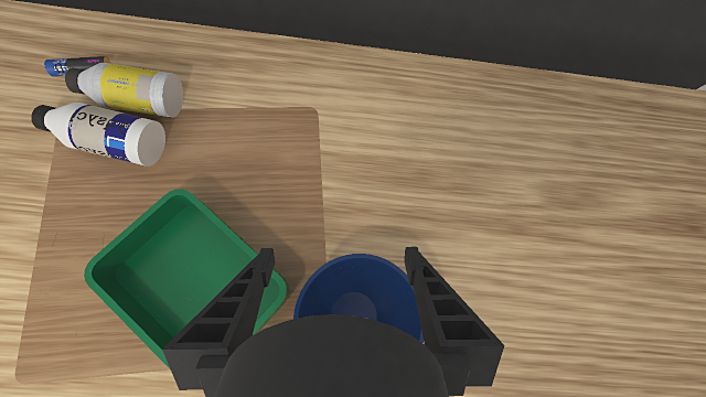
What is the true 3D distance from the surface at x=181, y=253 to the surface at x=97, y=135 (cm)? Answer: 16.2
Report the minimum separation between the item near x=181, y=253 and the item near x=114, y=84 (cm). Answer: 10.8
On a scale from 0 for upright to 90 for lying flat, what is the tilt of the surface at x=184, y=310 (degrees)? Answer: 90
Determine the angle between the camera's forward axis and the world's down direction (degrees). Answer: 17
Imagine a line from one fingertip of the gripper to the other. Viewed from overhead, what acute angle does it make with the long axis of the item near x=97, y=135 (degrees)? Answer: 13
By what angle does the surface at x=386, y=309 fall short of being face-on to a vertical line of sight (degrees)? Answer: 44
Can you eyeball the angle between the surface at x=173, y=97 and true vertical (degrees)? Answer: 0
